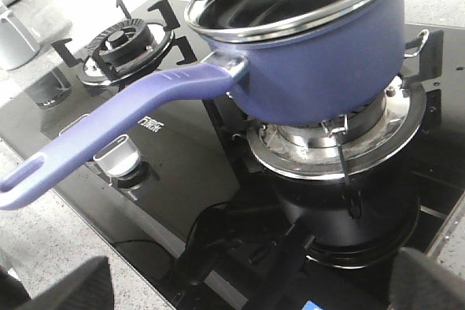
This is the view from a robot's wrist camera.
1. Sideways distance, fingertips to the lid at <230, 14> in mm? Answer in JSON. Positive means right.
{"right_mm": -16}
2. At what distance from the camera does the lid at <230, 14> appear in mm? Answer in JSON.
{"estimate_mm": 307}
